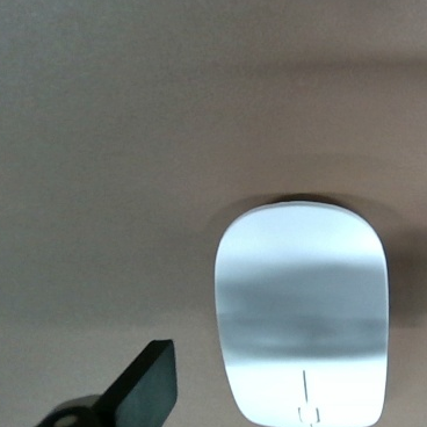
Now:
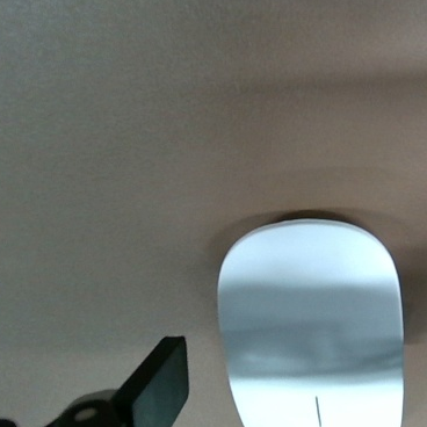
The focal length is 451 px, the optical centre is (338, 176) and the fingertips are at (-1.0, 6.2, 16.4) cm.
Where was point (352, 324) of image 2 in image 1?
[340, 304]
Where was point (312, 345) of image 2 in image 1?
[302, 323]
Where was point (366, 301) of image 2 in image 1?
[354, 283]
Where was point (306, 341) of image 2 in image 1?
[296, 320]
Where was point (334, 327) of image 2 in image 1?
[323, 307]
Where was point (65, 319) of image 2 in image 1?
[68, 289]
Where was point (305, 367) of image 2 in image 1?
[294, 343]
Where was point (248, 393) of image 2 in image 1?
[240, 369]
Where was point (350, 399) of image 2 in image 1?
[337, 375]
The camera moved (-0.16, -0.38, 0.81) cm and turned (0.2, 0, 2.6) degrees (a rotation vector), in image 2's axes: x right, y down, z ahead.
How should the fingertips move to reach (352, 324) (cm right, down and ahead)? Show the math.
In image 1: (340, 304)
Lens distortion: small
Corrected for the turn = (340, 304) rotated by (-0.2, 0, -2.6) degrees = (346, 305)
Disparity in y = 305 - 324 = -19 px
Pixels from centre = 305 - 176 = 129 px
Depth = (focal length × move down - pixels from centre × move ahead) / disparity = (451 × (-0.38) - 129 × 0.81) / (-19) = (-171.38 - 104.49) / (-19) = -275.87 / (-19) = 14.5 cm
Right of the camera = (x - centre x) × depth / focal length = (352 - 338) × 14.5 / 451 = 0.5 cm
Down from the camera = (y - centre y) × depth / focal length = (324 - 176) × 14.5 / 451 = 4.8 cm
Offset = (right, down, depth) - fingertips = (0.5, 4.8, 14.5) - (-1.0, 6.2, 16.4) = (1.5, -1.4, -1.9) cm
Between the fingers? maybe
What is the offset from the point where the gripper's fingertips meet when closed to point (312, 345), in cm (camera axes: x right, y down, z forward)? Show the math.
In image 1: (302, 323)
Lens distortion: small
Corrected for the turn = (302, 323) rotated by (-0.2, 0, -2.6) degrees = (309, 326)
Disparity in y = 326 - 345 = -19 px
Pixels from centre = 326 - 176 = 150 px
Depth = (focal length × move down - pixels from centre × move ahead) / disparity = (451 × (-0.38) - 150 × 0.81) / (-19) = (-171.38 - 121.5) / (-19) = -292.88 / (-19) = 15.4 cm
Right of the camera = (x - centre x) × depth / focal length = (312 - 338) × 15.4 / 451 = -0.9 cm
Down from the camera = (y - centre y) × depth / focal length = (345 - 176) × 15.4 / 451 = 5.8 cm
Offset = (right, down, depth) - fingertips = (-0.9, 5.8, 15.4) - (-1.0, 6.2, 16.4) = (0.1, -0.4, -1.0) cm
Between the fingers? yes
